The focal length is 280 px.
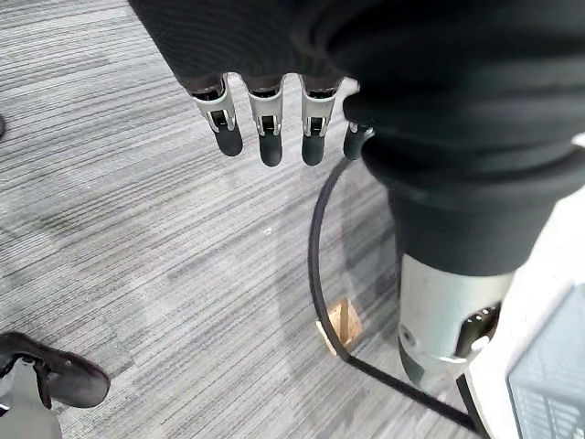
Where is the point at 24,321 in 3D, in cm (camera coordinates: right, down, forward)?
(-45.2, 15.4, 44.4)

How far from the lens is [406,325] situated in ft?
0.303

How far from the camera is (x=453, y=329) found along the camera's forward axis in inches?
3.23

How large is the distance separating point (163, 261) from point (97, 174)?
190mm

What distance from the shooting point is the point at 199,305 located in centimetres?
56.1

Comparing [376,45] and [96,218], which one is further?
[96,218]

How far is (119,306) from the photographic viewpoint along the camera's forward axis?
503 millimetres

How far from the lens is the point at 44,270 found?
457 mm

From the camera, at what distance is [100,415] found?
48.9 centimetres

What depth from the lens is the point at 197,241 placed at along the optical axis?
560mm

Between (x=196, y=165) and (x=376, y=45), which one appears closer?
(x=376, y=45)

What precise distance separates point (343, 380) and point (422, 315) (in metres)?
0.727

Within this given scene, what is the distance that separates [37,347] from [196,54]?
22.83 inches

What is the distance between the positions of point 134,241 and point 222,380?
13.18 inches

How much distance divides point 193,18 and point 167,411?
0.665 metres

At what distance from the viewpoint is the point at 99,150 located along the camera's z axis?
1.599 feet

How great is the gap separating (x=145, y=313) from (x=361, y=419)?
617 millimetres

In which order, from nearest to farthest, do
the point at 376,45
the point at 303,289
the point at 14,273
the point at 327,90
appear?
the point at 376,45, the point at 327,90, the point at 14,273, the point at 303,289

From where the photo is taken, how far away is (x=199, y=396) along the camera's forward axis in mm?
560

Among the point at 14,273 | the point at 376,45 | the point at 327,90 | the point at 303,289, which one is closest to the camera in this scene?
the point at 376,45

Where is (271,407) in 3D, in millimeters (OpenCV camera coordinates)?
(-69, 406, 622)

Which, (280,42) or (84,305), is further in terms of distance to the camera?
(84,305)

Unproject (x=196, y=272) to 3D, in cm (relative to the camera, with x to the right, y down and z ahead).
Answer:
(-21.4, 9.1, 55.9)
